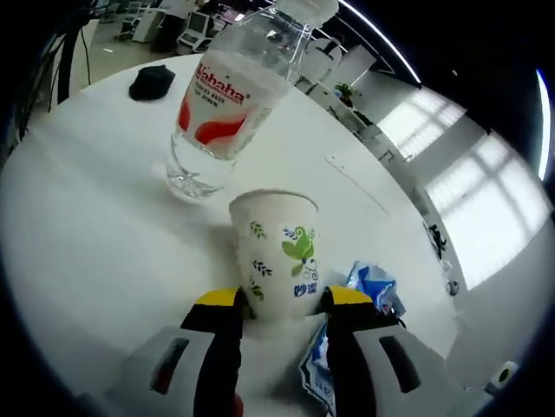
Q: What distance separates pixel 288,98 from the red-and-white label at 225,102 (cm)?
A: approximately 56.1 centimeters
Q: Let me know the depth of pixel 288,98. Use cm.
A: approximately 54.9 centimeters
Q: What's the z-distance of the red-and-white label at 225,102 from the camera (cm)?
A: approximately 8.6 centimeters
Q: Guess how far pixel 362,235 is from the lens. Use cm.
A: approximately 31.9 centimeters
